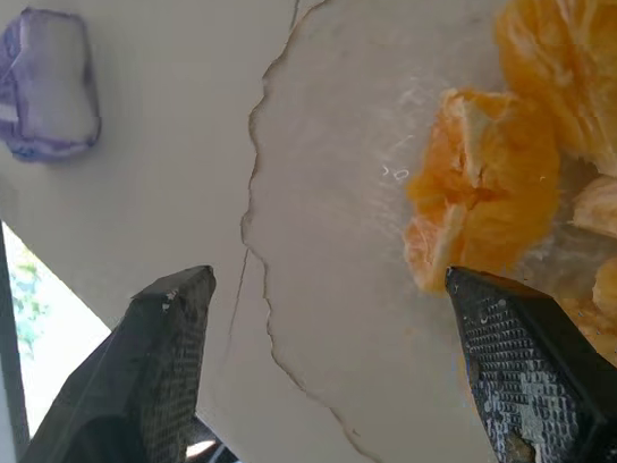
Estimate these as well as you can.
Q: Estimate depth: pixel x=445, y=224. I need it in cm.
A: Somewhere near 13.9 cm.
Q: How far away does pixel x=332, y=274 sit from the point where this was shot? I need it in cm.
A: 20.8 cm.
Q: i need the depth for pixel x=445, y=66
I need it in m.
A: Somewhere near 0.158 m.
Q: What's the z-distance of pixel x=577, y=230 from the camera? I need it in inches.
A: 5.4 in from the camera.
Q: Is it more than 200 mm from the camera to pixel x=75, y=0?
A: Yes.
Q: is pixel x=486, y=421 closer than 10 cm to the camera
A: Yes.
